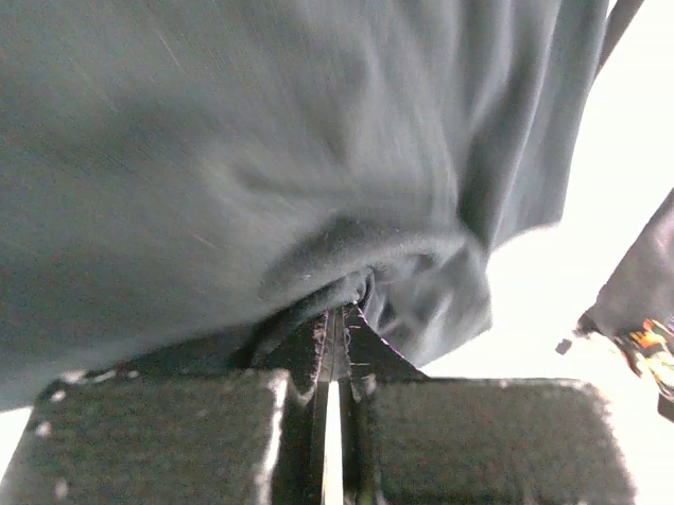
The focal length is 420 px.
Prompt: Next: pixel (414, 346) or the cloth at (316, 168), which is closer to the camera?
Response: the cloth at (316, 168)

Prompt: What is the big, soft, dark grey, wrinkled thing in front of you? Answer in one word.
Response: Cloth

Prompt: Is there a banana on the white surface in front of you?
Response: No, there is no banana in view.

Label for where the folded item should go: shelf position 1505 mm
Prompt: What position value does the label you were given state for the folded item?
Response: The label gives the shelf position as 1505 mm.

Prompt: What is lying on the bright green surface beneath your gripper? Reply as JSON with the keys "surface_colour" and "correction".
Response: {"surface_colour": "white", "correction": "The surface is white, not bright green; dark fabric is lying on it."}

